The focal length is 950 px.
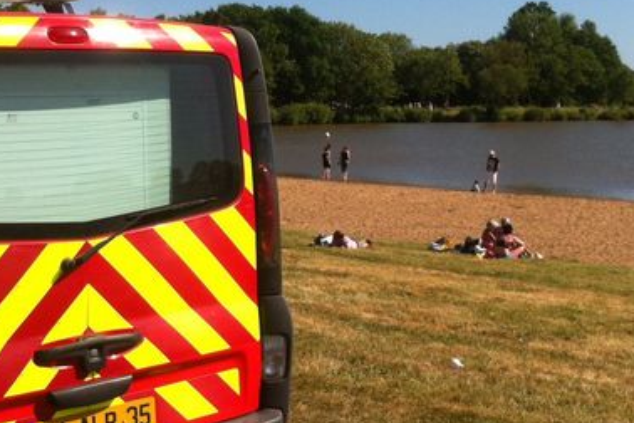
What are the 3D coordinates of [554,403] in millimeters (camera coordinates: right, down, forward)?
(1388, 1123, 5586)

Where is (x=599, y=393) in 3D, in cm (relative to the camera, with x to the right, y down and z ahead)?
(173, 112, 586)

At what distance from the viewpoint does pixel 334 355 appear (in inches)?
258

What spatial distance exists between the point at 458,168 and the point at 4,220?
1838 inches

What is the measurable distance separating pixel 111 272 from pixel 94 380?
15.4 inches

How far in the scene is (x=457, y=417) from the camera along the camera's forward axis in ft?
17.4

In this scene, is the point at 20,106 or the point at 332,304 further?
the point at 332,304

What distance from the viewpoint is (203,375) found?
12.6 ft

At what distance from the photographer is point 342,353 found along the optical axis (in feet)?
21.7

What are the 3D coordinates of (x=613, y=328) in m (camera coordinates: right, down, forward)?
(2.52, 0.99, 8.14)

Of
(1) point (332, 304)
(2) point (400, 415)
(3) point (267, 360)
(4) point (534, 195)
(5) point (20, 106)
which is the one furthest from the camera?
(4) point (534, 195)

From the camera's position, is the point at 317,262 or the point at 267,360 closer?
the point at 267,360

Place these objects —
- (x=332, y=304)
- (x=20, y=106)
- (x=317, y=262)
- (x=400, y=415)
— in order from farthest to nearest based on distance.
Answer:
(x=317, y=262) → (x=332, y=304) → (x=400, y=415) → (x=20, y=106)

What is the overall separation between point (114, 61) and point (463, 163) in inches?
1952

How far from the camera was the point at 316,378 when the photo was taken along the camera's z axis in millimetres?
5979

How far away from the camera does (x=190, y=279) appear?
3727 mm

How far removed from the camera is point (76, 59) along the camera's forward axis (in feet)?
11.4

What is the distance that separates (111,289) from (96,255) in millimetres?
141

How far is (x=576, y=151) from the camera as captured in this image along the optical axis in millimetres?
60960

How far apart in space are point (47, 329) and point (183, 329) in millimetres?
580

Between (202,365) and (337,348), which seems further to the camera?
(337,348)

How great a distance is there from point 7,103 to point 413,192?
1214 inches

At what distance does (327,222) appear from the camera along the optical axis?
23993 millimetres
